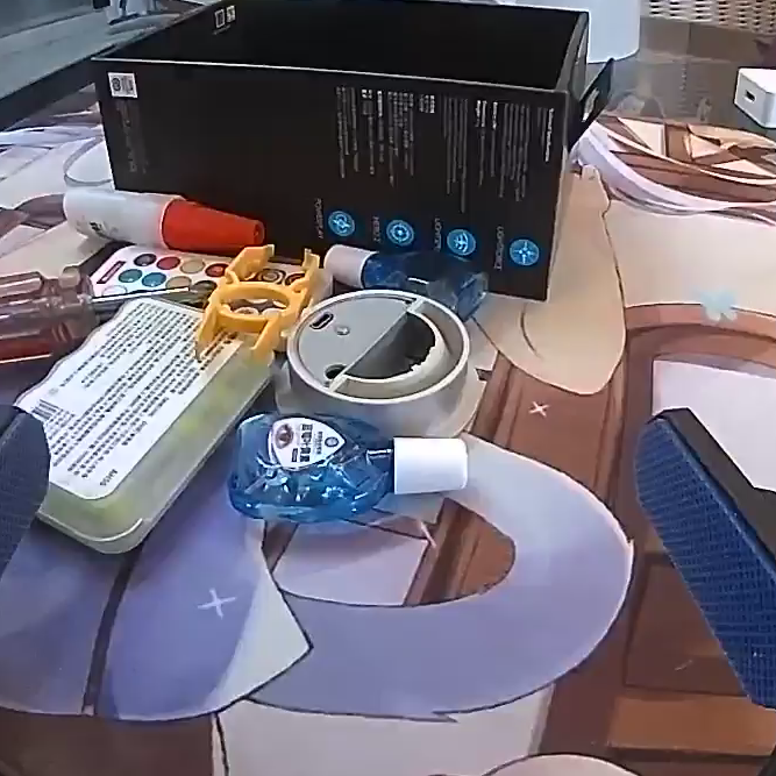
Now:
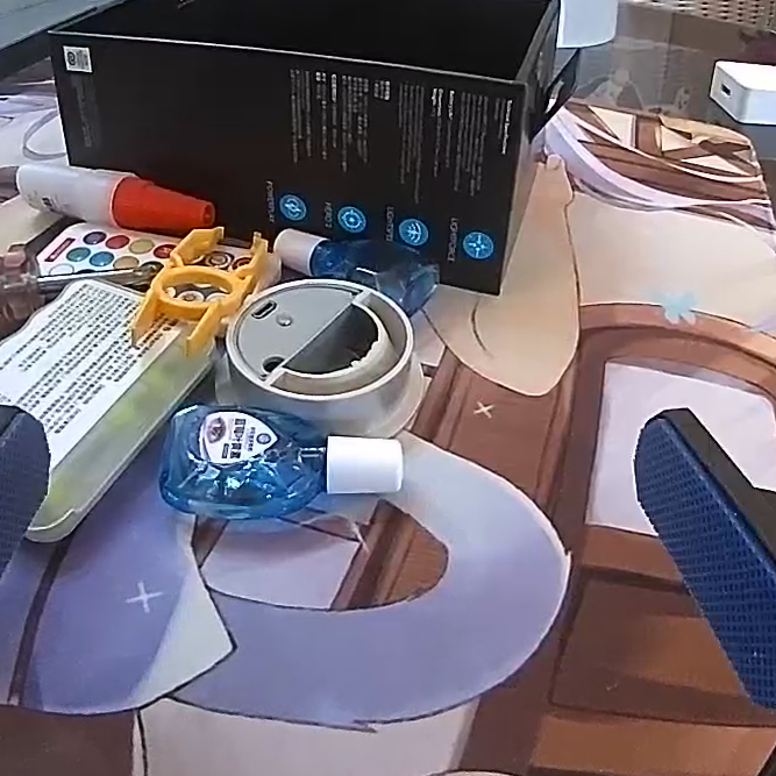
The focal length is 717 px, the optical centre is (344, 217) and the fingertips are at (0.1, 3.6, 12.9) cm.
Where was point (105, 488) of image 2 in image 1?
[173, 497]
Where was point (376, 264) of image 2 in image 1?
[427, 274]
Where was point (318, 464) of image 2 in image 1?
[385, 465]
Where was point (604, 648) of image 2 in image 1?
[672, 630]
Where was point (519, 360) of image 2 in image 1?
[568, 361]
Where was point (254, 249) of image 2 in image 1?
[306, 265]
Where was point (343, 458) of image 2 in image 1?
[409, 458]
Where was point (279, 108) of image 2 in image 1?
[325, 126]
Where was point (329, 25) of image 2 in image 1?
[367, 45]
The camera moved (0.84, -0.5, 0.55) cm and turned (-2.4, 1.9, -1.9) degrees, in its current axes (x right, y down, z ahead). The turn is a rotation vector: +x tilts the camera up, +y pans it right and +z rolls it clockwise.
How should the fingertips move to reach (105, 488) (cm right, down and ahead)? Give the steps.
Same point in image 1: (173, 497)
Lens distortion: too large to triangulate
Depth by eye ≈ 15.5 cm
Right of the camera ≈ -5.7 cm
Down from the camera ≈ 6.4 cm
From the fingertips = (right, down, depth) - fingertips = (-5.7, 6.4, 15.5) - (0.1, 3.6, 12.9) = (-5.8, 2.8, 2.6) cm
If I closed now, would that point be between the fingertips? no
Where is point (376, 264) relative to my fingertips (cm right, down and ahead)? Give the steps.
Same point in image 1: (427, 274)
Lens distortion: small
Corrected for the turn = (427, 274) rotated by (2.4, -1.9, 1.9) degrees = (401, 246)
Disparity in x = 401 - 376 = 25 px
Pixels from centre = 401 - 344 = 57 px
Depth = (focal length × move right - pixels from centre × move ahead) / disparity = (717 × 0.84 - 57 × 0.55) / 25 = (602.28 - 31.35) / 25 = 570.93 / 25 = 22.8 cm
Right of the camera = (x - centre x) × depth / focal length = (376 - 344) × 22.8 / 717 = 1.0 cm
Down from the camera = (y - centre y) × depth / focal length = (264 - 217) × 22.8 / 717 = 1.5 cm
From the fingertips = (right, down, depth) - fingertips = (1.0, 1.5, 22.8) - (0.1, 3.6, 12.9) = (0.9, -2.1, 9.9) cm
If I closed now, would that point be between the fingertips? no
